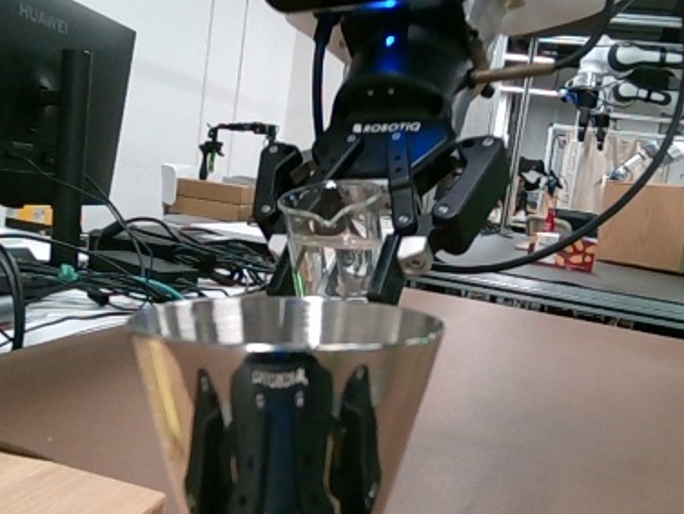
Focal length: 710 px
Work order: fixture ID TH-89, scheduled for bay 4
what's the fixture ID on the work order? TH-89
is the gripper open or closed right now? It's closed around a glass beaker.
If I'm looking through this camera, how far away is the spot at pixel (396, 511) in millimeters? 439 mm
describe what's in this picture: A black Robotiq gripper holds a glass beaker of clear liquid behind a shiny metal cup, with a monitor, tangled cables and another robot arm in the lab behind.
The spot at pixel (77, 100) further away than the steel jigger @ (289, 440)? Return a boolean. true
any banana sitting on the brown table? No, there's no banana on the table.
